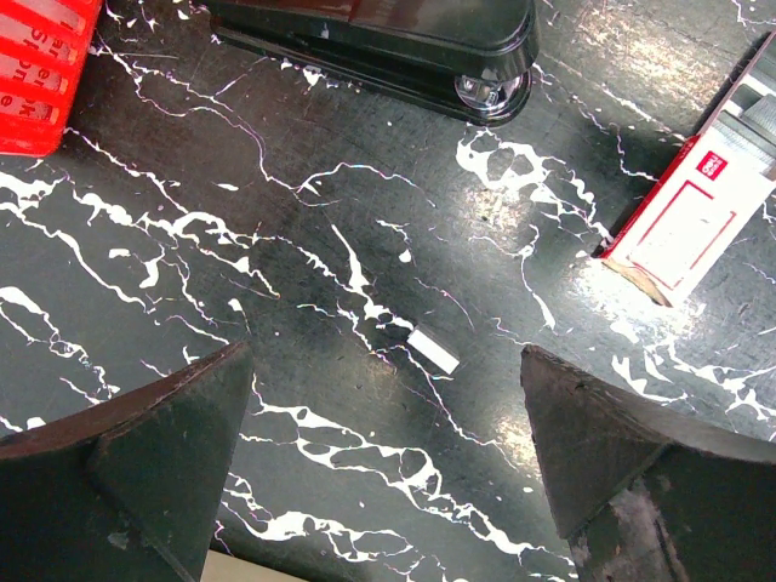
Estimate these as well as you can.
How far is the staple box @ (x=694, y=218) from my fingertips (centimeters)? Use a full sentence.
The gap between the jaw tips and the staple box @ (x=694, y=218) is about 15.8 cm.

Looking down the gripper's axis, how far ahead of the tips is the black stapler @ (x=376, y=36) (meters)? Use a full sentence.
For the fingertips to be even with the black stapler @ (x=376, y=36), the arm must advance 0.100 m.

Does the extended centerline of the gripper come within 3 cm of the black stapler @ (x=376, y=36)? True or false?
False.

